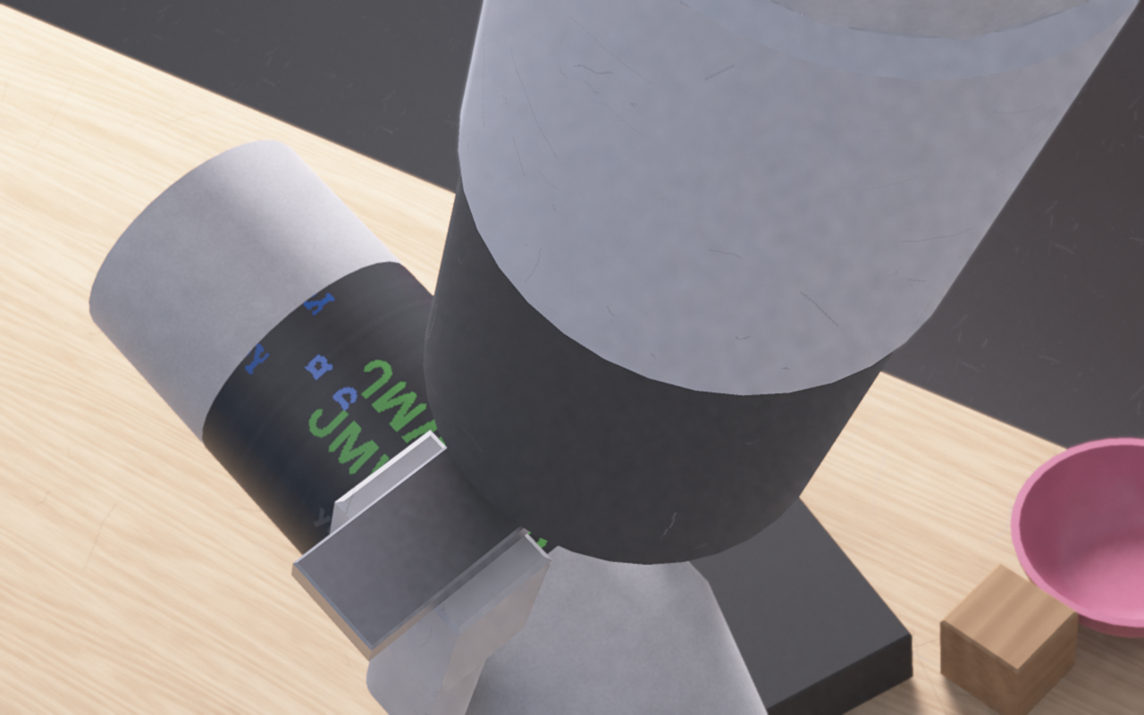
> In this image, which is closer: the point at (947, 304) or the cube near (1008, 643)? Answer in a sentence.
Between the point at (947, 304) and the cube near (1008, 643), the one that comes first in depth is the cube near (1008, 643).
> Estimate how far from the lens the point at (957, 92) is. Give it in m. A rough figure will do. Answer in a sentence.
The depth of the point at (957, 92) is 0.21 m.
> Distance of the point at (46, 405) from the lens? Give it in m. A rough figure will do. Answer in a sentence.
From the look of it, the point at (46, 405) is 0.87 m from the camera.
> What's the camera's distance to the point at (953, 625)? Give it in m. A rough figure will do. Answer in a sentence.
The point at (953, 625) has a depth from the camera of 0.69 m.
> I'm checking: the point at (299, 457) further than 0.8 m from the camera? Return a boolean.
False
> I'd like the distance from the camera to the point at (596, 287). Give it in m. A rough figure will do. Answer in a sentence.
Along the camera's viewing axis, the point at (596, 287) is 0.26 m out.
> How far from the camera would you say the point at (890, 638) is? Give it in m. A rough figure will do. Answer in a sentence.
Seen from the camera, the point at (890, 638) lies at a depth of 0.69 m.
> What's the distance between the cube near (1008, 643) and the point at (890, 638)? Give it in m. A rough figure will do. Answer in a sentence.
The distance from the cube near (1008, 643) to the point at (890, 638) is 0.04 m.
